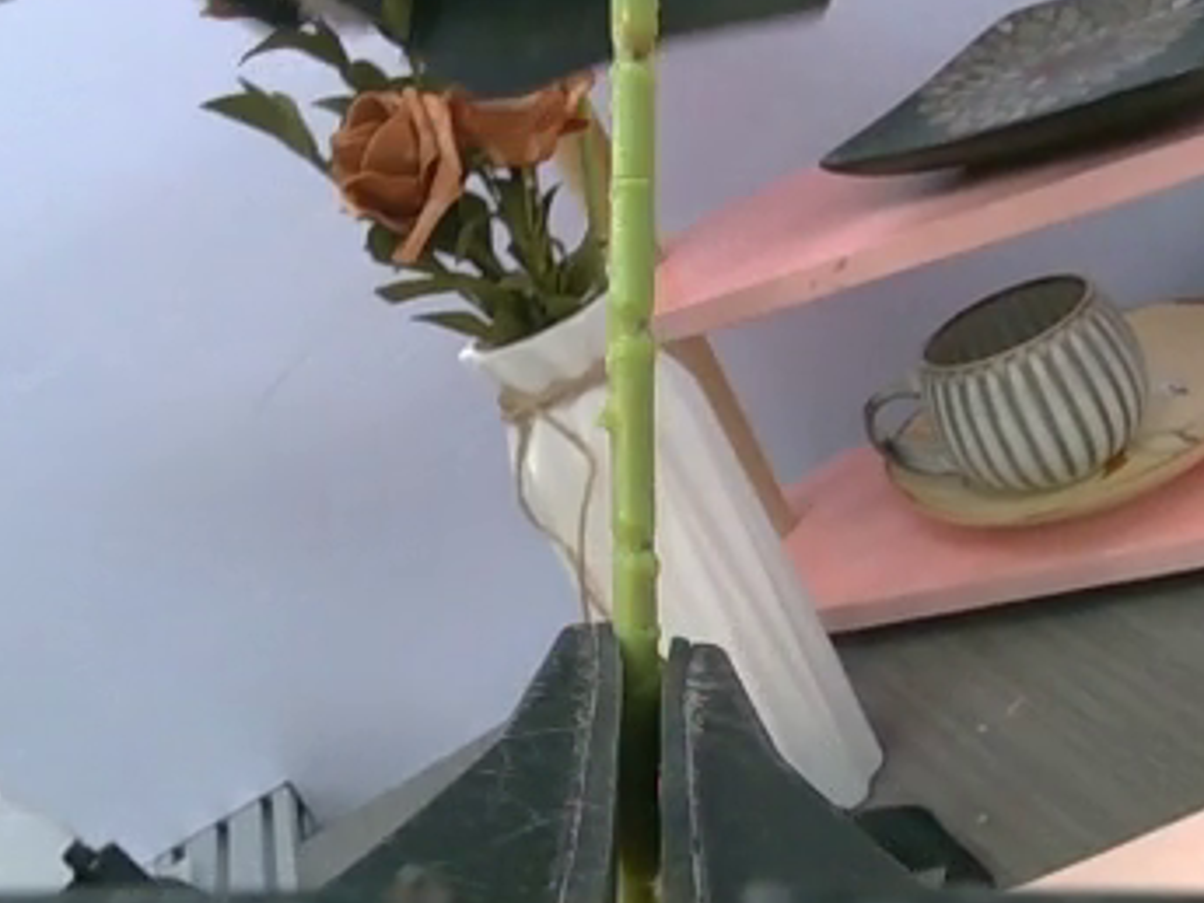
If the white vase drifted to the right in the image and the striped cup didn't move, would the two get closer horizontally?
(A) no (B) yes
-> B
If the striped cup and the white vase swapped places, would the striped cup end up farther right in the picture?
(A) yes (B) no
-> B
After turning the picture upside down, would the striped cup end up nearer the bottom edge than the white vase?
(A) yes (B) no
-> A
